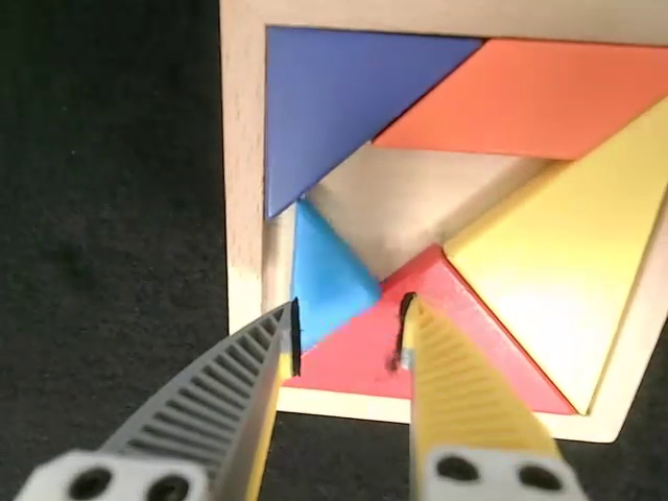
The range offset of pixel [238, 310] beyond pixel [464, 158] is 2.3 centimeters.
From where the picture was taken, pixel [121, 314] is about 15.0 centimeters away.
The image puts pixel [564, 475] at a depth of 7.1 centimeters.
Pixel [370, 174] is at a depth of 12.3 centimeters.
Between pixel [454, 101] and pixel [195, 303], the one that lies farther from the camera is pixel [195, 303].
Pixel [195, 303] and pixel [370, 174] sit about 6.7 centimeters from each other.
